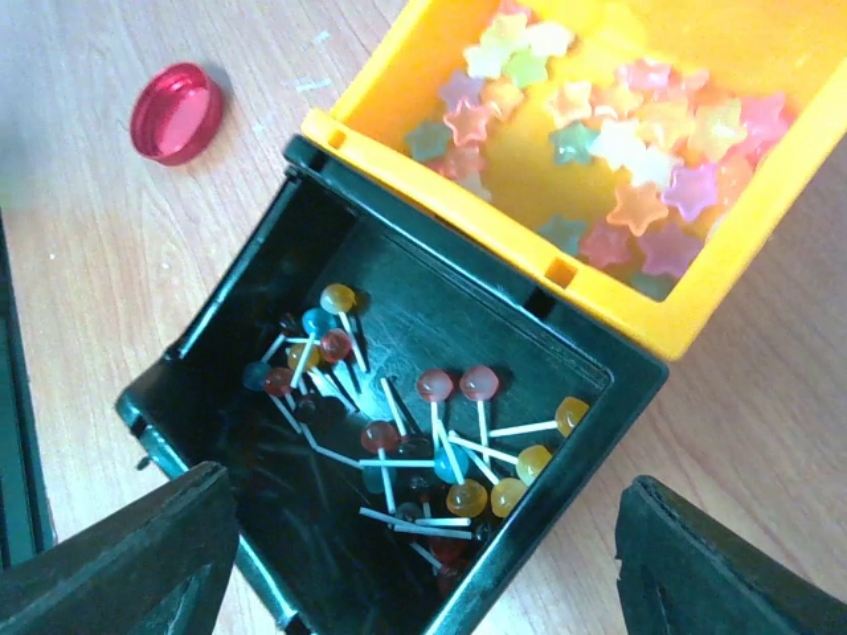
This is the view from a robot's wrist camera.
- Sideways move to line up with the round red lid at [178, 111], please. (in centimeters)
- 16.4 cm to the left
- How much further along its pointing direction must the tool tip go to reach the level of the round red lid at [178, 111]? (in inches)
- 11.0 in
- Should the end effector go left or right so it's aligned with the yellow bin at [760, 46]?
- Right
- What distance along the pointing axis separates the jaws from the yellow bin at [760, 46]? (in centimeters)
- 12.6 cm
